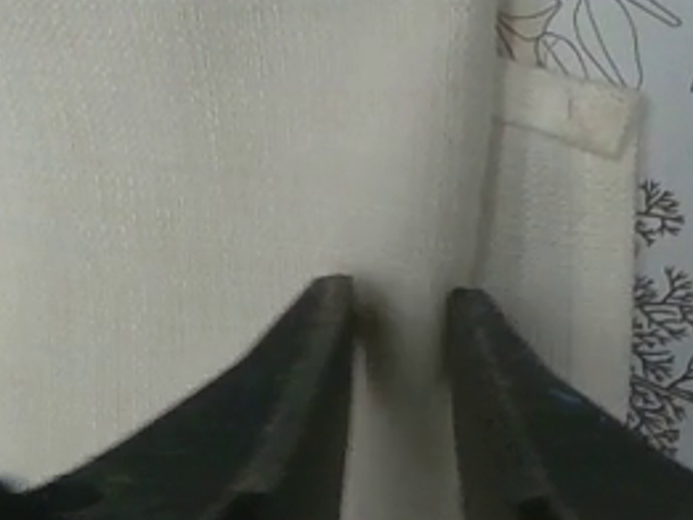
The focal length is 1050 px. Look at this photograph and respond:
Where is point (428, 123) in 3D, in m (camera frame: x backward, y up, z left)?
(-0.147, 0.020, -0.012)

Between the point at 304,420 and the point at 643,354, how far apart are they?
0.079 meters

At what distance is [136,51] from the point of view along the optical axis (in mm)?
156

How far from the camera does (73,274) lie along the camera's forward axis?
0.541 ft

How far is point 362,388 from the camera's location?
161mm

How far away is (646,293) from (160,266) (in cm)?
7.4

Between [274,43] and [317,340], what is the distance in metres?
0.054

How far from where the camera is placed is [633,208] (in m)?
0.151

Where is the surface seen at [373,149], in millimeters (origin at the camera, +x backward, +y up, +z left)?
(-150, 16, -4)

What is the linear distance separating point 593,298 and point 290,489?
0.088 meters

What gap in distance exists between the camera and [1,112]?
162 mm

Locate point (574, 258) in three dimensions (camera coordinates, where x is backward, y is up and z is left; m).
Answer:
(-0.154, 0.000, -0.034)

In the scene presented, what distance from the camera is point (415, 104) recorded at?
0.147 meters

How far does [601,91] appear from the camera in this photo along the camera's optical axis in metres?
0.149

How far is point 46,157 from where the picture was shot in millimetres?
162

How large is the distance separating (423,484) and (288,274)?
38 millimetres

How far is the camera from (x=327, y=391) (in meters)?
0.109

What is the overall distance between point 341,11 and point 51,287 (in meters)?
0.063
